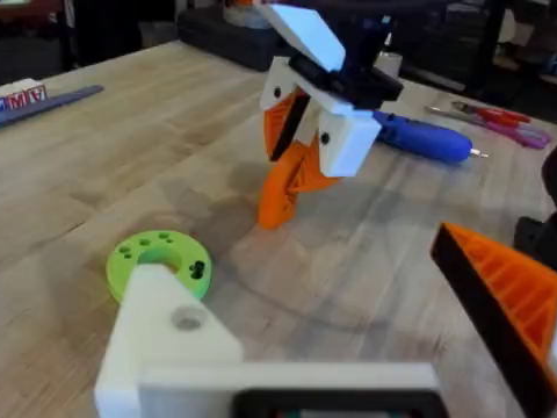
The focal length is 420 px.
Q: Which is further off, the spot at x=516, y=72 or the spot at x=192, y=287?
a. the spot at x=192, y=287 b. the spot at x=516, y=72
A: b
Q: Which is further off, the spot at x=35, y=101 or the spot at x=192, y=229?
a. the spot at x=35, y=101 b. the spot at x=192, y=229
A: a
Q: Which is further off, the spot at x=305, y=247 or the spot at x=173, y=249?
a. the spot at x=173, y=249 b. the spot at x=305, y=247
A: b
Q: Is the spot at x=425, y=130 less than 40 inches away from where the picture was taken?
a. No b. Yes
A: b
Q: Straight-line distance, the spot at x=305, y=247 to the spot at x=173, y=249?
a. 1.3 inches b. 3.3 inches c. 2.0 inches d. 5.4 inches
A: d
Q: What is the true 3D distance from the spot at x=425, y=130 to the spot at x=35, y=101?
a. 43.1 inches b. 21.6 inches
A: b
